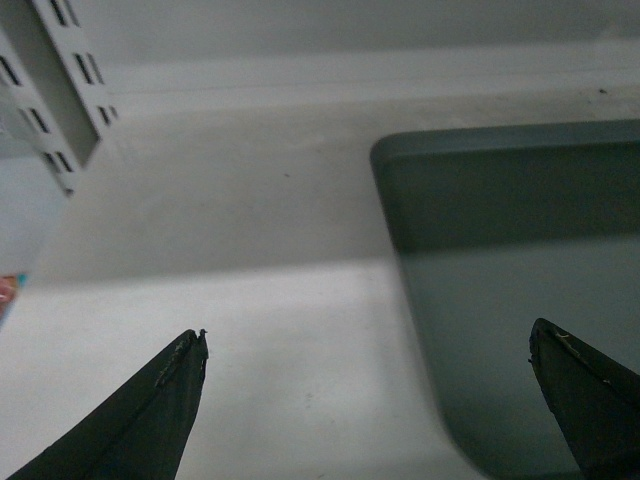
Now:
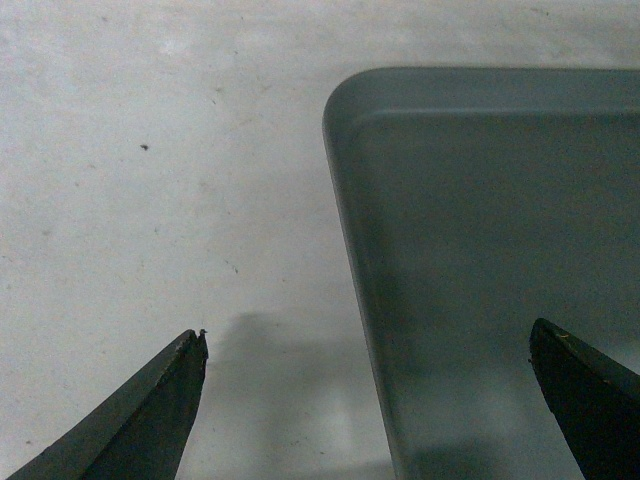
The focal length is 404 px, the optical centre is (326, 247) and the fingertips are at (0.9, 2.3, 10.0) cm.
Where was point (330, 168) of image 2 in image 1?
[375, 182]
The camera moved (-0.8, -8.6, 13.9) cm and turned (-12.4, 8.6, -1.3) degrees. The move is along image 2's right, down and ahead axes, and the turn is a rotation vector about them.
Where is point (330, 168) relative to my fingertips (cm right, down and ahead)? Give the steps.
Match in image 1: (375, 182)
Lens distortion: small
Without the rotation = (375, 182) rotated by (12.4, -8.6, 1.3) degrees = (318, 89)
Disparity in y = 89 − 168 = -79 px
Pixels from centre = 89 − 247 = -158 px
Depth = (focal length × move down − pixels from centre × move ahead) ÷ disparity = (404 × (-8.6) − (-158) × 13.9) ÷ (-79) = (-3474.4 − (-2196.2)) ÷ (-79) = -1278.2 ÷ (-79) = 16.2 cm
Right of the camera = (x − centre x) × depth ÷ focal length = (330 − 326) × 16.2 ÷ 404 = 0.2 cm
Down from the camera = (y − centre y) × depth ÷ focal length = (168 − 247) × 16.2 ÷ 404 = -3.2 cm
From the fingertips = (right, down, depth) − fingertips = (0.2, -3.2, 16.2) − (0.9, 2.3, 10.0) = (-0.7, -5.5, 6.2) cm
Between the fingers? no
